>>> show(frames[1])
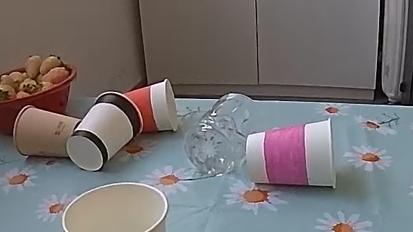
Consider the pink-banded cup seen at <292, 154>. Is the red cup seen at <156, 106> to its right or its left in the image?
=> left
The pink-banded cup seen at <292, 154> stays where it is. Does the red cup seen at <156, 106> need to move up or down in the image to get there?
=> down
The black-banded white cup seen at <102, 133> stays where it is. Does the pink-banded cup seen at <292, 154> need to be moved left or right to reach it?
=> left
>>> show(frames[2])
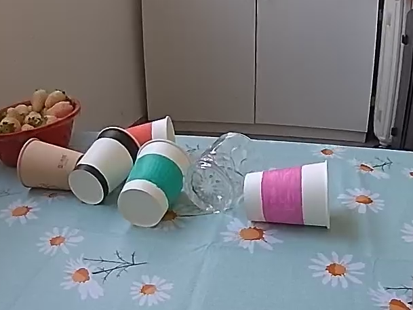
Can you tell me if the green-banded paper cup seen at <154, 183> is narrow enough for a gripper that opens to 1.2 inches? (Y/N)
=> N
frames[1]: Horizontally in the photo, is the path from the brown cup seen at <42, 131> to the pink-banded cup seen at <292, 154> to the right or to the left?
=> right
